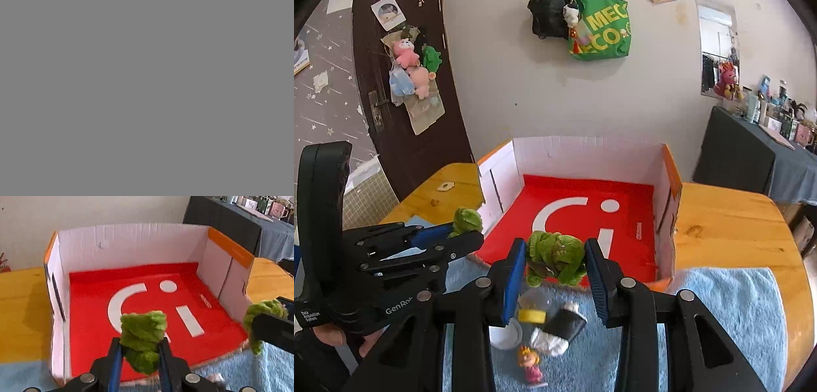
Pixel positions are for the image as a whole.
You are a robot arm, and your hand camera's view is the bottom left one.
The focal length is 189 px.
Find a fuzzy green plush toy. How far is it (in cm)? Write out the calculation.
Pixel: (143, 340)
Opposite edges: (119, 342), (158, 343)
Apparent size = √((158 - 119)² + (343 - 342)²) = 39 px
Real size ≈ 2.3 cm
Depth = focal length × real size / apparent size = 189 × 2.3 / 39 = 11.1 cm
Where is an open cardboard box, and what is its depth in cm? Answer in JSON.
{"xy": [127, 248], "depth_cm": 32.3}
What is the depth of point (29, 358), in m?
0.21
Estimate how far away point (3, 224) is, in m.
0.95
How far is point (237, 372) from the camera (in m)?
0.21
